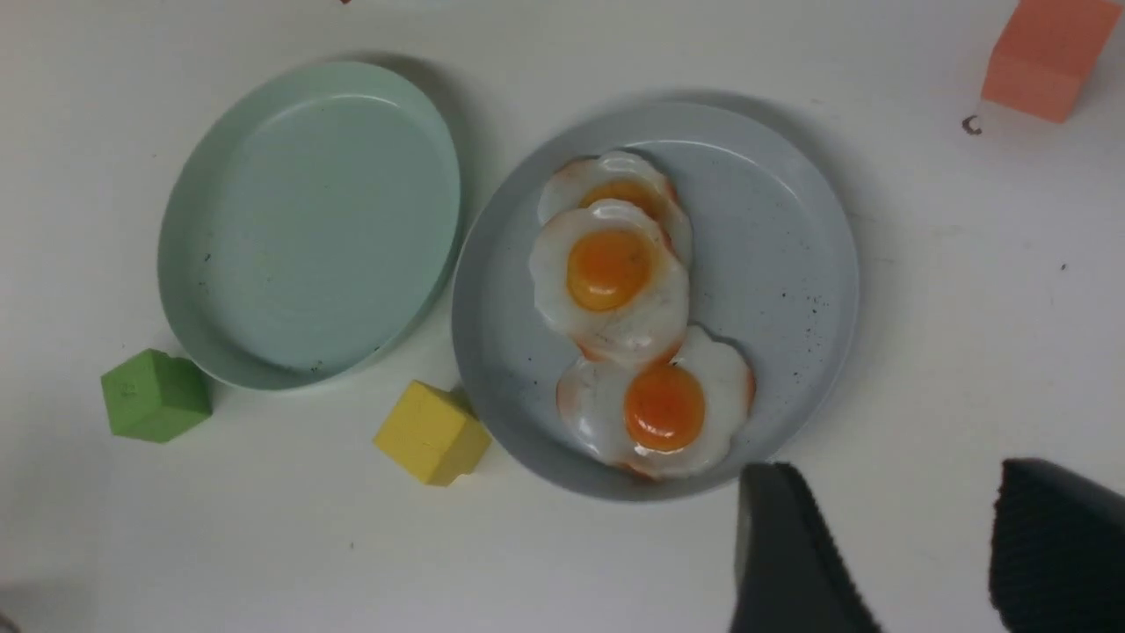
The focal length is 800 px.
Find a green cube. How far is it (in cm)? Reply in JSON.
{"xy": [154, 396], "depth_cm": 40.9}
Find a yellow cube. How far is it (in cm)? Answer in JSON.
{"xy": [431, 431], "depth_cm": 35.4}
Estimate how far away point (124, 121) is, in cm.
51.9
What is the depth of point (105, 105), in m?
0.529
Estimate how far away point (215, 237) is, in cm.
46.4
